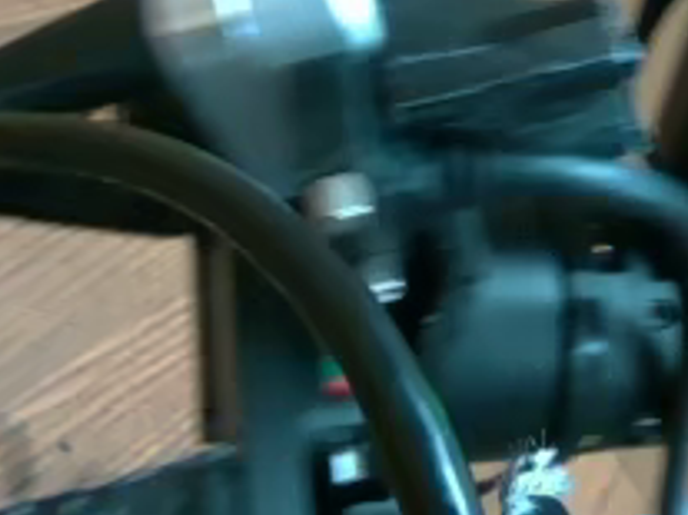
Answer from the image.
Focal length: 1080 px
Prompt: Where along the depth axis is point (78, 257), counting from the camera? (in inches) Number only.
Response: 27

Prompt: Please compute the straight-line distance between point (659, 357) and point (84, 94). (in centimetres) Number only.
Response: 11

